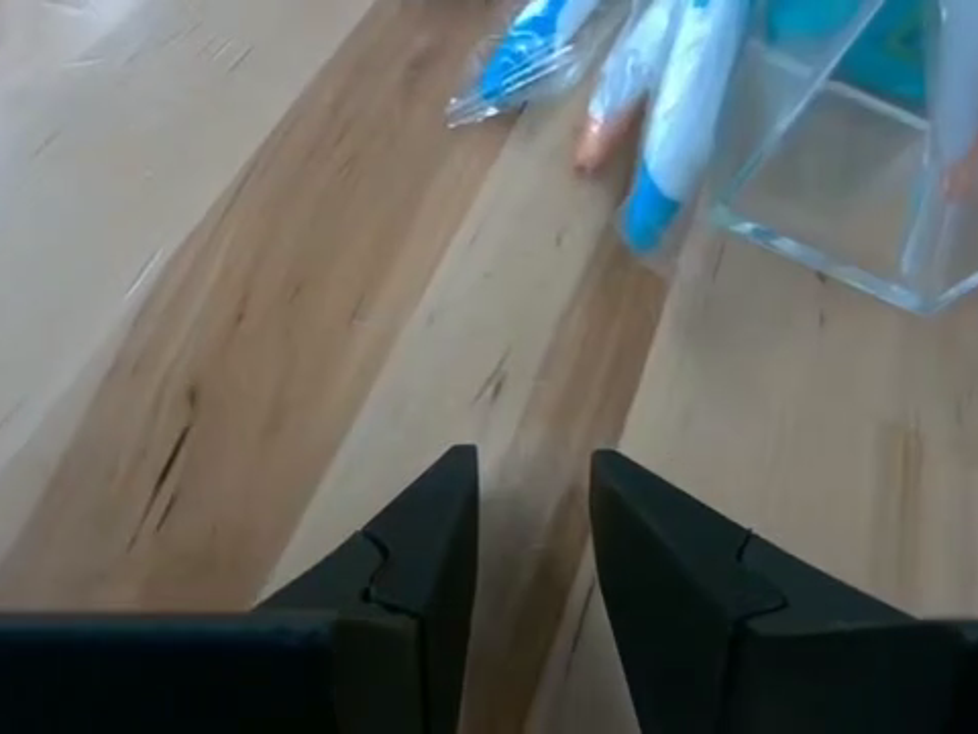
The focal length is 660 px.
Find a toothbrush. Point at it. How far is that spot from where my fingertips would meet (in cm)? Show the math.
Where the fingertips would meet: at (532, 487), depth ~ 11.0 cm
Toothbrush: at (708, 37), depth ~ 13.0 cm
Forward = object depth - fingertip depth = 13.0 - 11.0 = 2.0 cm
Right of the fingertips ~ 3.7 cm
Down from the fingertips ~ -8.5 cm
Total distance = sqrt(forward**2 + right**2 + down**2) = sqrt(2.0**2 + 3.7**2 + (-8.5)**2) = 9.5 cm
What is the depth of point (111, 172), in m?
0.13
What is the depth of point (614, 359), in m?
0.13
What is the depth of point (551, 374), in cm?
12.3
